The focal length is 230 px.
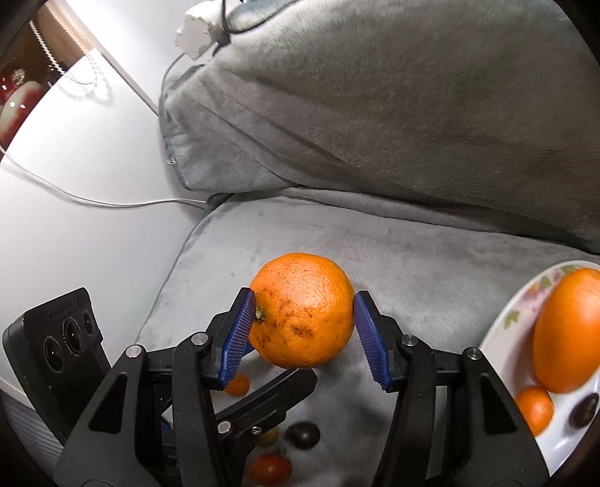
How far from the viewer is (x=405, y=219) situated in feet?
0.652

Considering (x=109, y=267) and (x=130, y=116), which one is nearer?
(x=130, y=116)

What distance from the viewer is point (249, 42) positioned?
11.6cm

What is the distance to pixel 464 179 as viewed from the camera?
12.3cm

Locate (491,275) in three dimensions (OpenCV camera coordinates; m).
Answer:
(0.143, 0.029, 0.129)

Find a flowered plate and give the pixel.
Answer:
(503,326)

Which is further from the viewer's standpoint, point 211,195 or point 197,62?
point 211,195

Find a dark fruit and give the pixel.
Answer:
(583,410)

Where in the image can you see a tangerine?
(534, 408)

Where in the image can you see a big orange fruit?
(570,329)

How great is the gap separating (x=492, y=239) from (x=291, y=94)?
0.636 ft

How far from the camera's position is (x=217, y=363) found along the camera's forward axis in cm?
6.6

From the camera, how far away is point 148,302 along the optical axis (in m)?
0.332

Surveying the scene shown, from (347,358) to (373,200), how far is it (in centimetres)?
14.7

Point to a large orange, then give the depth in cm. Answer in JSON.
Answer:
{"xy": [304, 311], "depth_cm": 11.0}

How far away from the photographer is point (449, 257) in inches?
6.17

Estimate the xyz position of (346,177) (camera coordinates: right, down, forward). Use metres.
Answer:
(0.043, -0.056, 0.212)

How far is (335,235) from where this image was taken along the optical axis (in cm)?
22.6

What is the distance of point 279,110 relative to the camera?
161 millimetres

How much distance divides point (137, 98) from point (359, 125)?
1.156 feet

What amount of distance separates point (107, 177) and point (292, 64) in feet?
1.044

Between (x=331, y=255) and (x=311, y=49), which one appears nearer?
(x=311, y=49)
